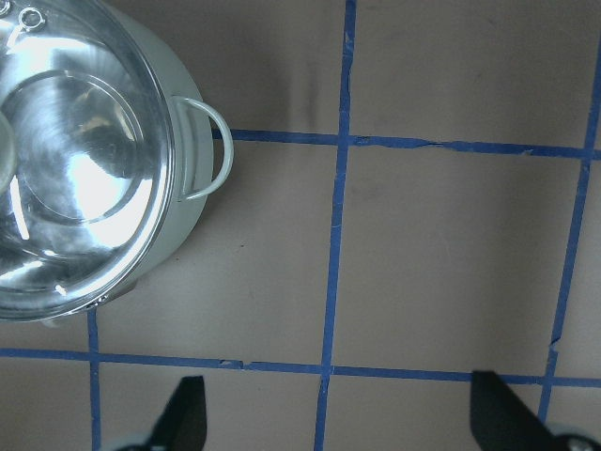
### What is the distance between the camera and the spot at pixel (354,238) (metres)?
0.435m.

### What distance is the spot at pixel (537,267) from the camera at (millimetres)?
439mm.

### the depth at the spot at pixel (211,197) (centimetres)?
42.9cm.

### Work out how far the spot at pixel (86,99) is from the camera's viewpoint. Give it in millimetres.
379mm.

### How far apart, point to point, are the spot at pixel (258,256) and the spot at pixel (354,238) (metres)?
0.098m.

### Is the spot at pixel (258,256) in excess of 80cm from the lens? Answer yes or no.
No.

